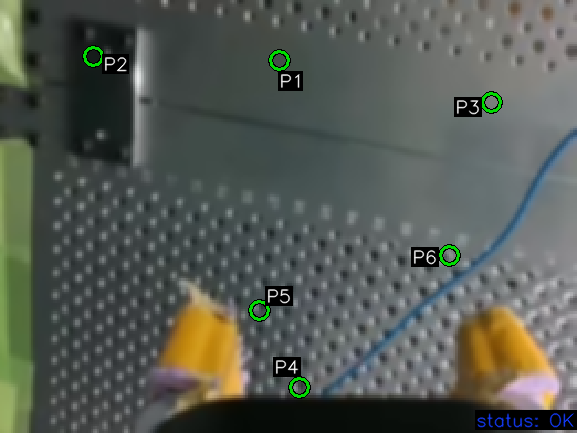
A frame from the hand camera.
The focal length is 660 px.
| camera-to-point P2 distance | 49.1 centimetres. |
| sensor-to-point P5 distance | 51.9 centimetres. |
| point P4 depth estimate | 52.6 centimetres. |
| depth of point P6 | 46.4 centimetres. |
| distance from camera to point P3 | 42.7 centimetres. |
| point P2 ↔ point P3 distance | 28.1 centimetres. |
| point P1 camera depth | 45.9 centimetres. |
